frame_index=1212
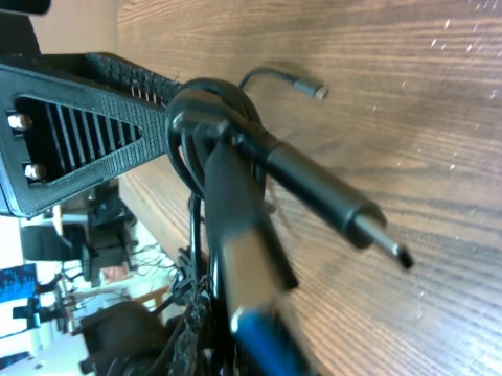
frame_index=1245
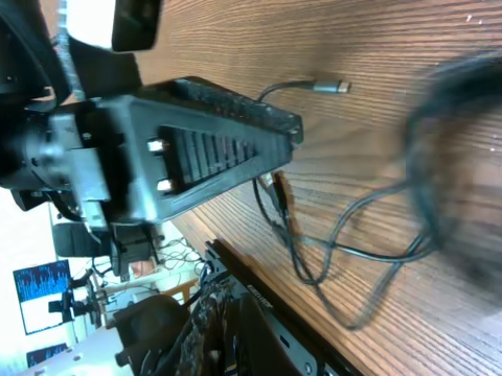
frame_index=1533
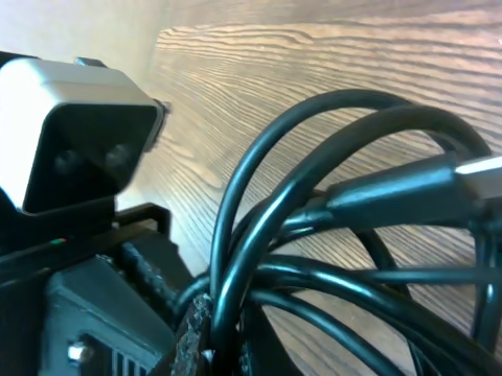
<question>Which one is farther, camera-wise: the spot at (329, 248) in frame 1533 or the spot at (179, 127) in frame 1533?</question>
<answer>The spot at (179, 127) in frame 1533</answer>
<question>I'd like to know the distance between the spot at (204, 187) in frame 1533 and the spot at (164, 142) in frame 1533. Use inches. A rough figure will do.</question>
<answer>7 inches</answer>
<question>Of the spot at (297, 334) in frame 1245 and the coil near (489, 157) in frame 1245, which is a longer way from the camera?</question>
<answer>The spot at (297, 334) in frame 1245</answer>
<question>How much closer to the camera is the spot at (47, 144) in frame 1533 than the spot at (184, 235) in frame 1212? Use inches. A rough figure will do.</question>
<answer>17 inches</answer>
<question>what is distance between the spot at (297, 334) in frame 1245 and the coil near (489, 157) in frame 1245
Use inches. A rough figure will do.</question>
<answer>9 inches</answer>
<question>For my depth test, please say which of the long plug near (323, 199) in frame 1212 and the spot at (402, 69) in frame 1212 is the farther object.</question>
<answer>The spot at (402, 69) in frame 1212</answer>
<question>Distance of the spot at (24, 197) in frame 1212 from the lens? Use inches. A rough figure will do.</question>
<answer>5 inches</answer>
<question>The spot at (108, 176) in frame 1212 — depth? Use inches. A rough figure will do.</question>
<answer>6 inches</answer>
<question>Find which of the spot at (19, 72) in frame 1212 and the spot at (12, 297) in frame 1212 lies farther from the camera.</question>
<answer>The spot at (12, 297) in frame 1212</answer>
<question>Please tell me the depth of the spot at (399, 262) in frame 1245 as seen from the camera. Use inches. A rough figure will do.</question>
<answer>10 inches</answer>
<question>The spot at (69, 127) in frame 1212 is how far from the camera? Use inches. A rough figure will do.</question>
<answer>5 inches</answer>
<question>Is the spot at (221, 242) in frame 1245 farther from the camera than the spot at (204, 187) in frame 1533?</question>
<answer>Yes</answer>
